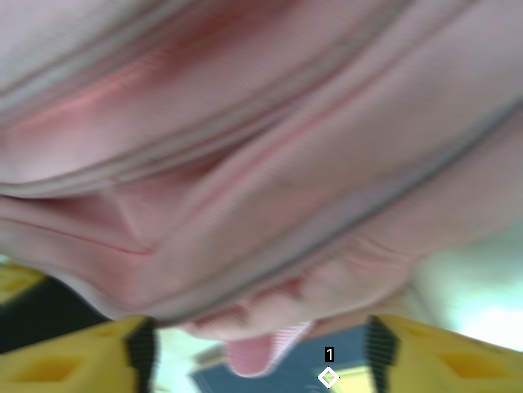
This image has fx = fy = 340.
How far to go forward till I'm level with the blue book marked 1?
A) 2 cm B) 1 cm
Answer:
A
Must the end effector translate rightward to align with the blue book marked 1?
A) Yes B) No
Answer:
A
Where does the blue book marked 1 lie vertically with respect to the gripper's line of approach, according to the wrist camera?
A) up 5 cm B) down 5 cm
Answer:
B
